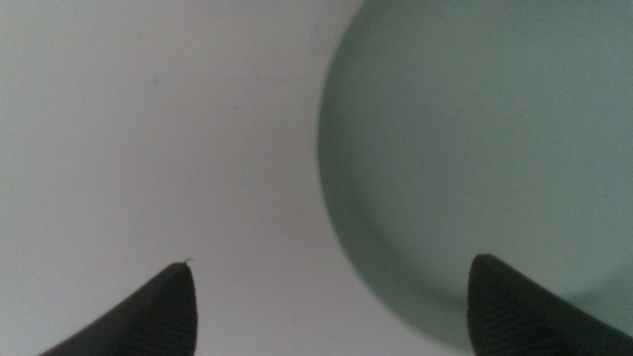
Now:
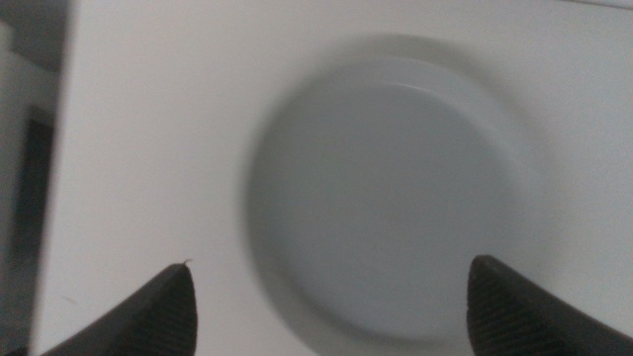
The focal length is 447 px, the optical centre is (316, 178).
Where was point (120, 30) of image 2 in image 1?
out of view
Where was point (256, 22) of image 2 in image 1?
out of view
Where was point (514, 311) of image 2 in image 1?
on the gripper
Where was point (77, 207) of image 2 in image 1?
out of view
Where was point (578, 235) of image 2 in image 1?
out of view
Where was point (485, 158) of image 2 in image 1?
out of view
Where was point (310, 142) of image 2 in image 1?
out of view
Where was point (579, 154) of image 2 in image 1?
out of view
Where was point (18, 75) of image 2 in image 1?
out of view
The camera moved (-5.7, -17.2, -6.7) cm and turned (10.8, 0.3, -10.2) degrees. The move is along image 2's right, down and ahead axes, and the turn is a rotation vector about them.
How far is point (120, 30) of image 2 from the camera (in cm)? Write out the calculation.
In image 1: out of view, so can't triangulate
Depth by eye ≈ 29.4 cm
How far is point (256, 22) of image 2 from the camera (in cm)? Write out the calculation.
In image 1: out of view, so can't triangulate
Depth by eye ≈ 29.8 cm
